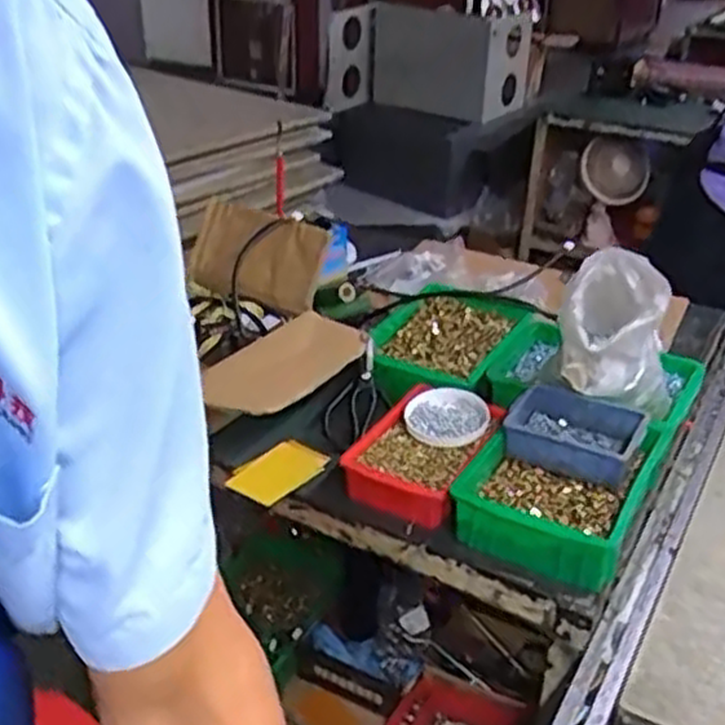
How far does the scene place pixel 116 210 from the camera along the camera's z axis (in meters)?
0.276

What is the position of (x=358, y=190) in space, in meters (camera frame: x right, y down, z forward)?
(-0.013, -0.559, 2.806)

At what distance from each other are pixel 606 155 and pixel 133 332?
241.7 centimetres

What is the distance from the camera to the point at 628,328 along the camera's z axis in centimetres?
93.6

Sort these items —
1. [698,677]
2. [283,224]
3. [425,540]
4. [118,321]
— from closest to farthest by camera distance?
[118,321]
[698,677]
[425,540]
[283,224]

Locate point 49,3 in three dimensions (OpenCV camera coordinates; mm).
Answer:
(-91, -104, 251)

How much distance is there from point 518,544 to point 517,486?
102 mm

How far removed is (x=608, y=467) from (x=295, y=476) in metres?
0.369

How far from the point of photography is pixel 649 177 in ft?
7.958

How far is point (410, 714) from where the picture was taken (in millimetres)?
1163

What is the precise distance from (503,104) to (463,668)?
1.996 meters

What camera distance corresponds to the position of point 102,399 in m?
0.297

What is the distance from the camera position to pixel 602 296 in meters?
1.050

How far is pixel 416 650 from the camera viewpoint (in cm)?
122.0

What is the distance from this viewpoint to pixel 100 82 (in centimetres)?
26.9

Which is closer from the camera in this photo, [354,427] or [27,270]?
[27,270]

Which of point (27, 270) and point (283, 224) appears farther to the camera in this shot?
point (283, 224)

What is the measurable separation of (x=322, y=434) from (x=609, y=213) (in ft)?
5.694

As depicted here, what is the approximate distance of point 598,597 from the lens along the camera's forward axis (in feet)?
2.827

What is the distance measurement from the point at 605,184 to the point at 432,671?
5.615ft

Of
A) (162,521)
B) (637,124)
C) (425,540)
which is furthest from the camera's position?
(637,124)

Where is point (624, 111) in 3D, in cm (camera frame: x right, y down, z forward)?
(71.1, -68.0, 233.0)

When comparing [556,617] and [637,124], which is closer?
[556,617]
